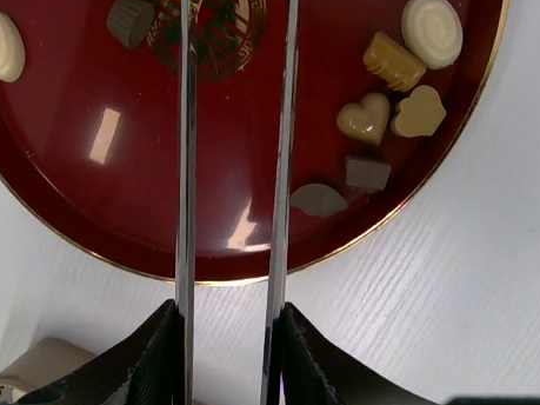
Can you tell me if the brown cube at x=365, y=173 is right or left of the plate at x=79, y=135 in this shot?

Right

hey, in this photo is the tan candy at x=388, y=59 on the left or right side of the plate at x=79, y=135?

Right

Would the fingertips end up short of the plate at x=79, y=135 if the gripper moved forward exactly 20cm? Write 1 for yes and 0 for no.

0

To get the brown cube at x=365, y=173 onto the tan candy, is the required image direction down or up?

Up

